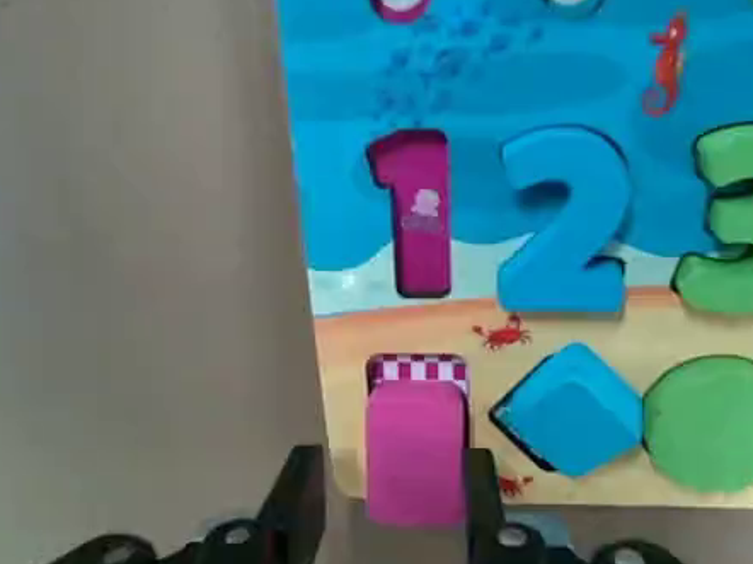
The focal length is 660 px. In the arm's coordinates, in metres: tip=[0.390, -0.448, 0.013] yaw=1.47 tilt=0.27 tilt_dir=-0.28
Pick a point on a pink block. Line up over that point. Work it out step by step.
Pink block: pixel (414, 418)
Going straight down, the gripper lands at: (392, 481)
Gap right in the picture ≈ 0.005 m
Gap up in the picture ≈ 0.018 m
Picture right, in the arm's axes = (cos(yaw), sin(yaw)) = (cos(1.47), sin(1.47)) = (0.101, 0.995)
Picture up, in the arm's axes = (-sin(yaw), cos(yaw)) = (-0.995, 0.101)
Move = gap right · picture right + gap up · picture up = 0.005 · (0.101, 0.995) + 0.018 · (-0.995, 0.101) = (-0.017, 0.007) m
Goal = tip + move = (0.390, -0.448) + (-0.017, 0.007) = (0.373, -0.441) m
Distance to move = √((-0.017)² + 0.007²) = 0.018 m
Lined up to begin with (within 0.02 m)? 0.018 < 0.02, so yes
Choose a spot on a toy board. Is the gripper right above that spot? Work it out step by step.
Toy board: pixel (631, 104)
Going straight down, the gripper lands at: (392, 481)
Gap right in the picture ≈ 0.048 m
Gap up in the picture ≈ 0.086 m
Picture right, in the arm's axes = (cos(yaw), sin(yaw)) = (cos(1.47), sin(1.47)) = (0.101, 0.995)
Picture up, in the arm's axes = (-sin(yaw), cos(yaw)) = (-0.995, 0.101)
Move = gap right · picture right + gap up · picture up = 0.048 · (0.101, 0.995) + 0.086 · (-0.995, 0.101) = (-0.081, 0.056) m
Goal = tip + move = (0.390, -0.448) + (-0.081, 0.056) = (0.309, -0.392) m
Distance to move = √((-0.081)² + 0.056²) = 0.098 m
Lined up (within 0.02 m)? 0.098 ≥ 0.02, so no
